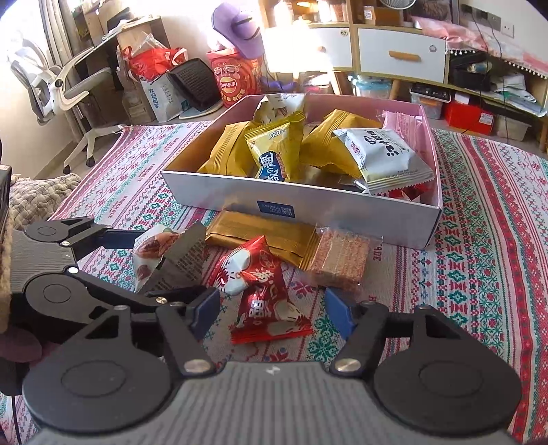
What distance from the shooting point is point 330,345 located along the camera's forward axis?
5.70 inches

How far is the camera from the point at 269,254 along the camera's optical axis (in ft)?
0.538

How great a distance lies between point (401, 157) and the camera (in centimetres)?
16.0

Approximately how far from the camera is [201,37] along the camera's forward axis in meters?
1.148

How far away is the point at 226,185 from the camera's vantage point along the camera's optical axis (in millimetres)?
210

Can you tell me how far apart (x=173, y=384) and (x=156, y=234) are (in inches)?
5.84

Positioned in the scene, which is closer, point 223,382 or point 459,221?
point 223,382

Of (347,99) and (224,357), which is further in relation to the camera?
(347,99)

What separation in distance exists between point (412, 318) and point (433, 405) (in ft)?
0.147

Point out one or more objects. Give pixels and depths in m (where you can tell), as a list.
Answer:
- white packet (383,154): 0.165 m
- clear-wrapped brown wafer block (342,259)
- box held yellow packets (274,150): 0.205 m
- red-and-white foil snack packet (260,291): 0.146 m
- white open cardboard box (342,212): 0.180 m
- flat gold foil packet (260,236)

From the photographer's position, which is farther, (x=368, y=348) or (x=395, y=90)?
(x=395, y=90)

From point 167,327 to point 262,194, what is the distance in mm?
143

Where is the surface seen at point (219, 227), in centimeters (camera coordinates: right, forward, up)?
(-4.5, 21.6, 0.5)

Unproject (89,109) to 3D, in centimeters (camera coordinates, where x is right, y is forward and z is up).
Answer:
(-133.5, 134.7, 90.5)

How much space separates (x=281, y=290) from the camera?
15.3cm

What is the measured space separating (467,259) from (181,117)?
151.3 cm

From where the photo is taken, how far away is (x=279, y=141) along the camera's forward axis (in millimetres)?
206

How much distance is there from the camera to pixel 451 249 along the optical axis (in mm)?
170
